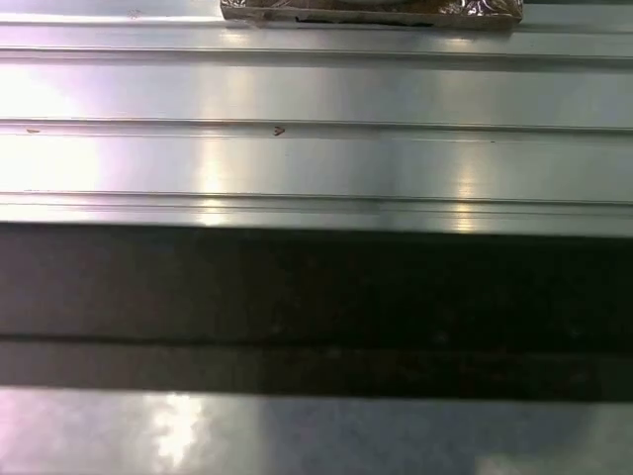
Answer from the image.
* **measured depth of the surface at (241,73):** 21.1 cm.
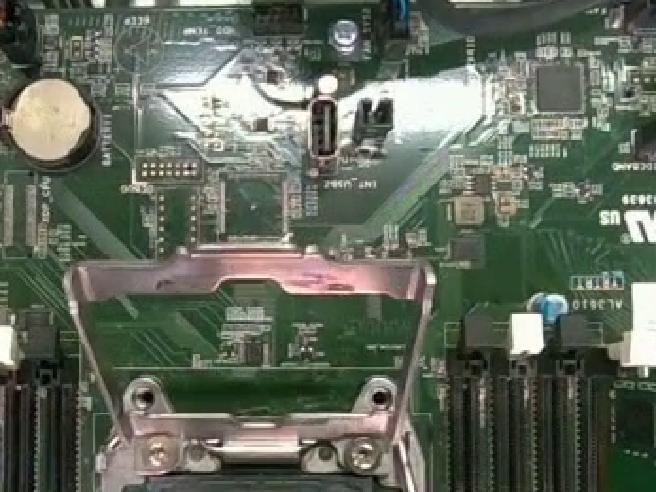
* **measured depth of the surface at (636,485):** 15.9 cm.
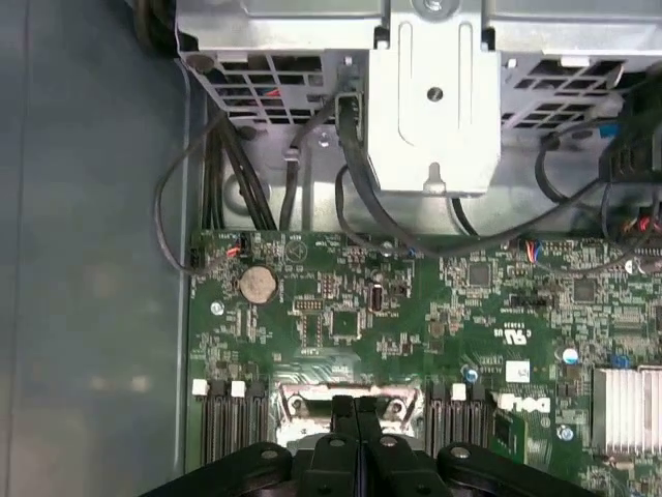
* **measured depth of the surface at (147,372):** 19.0 cm.
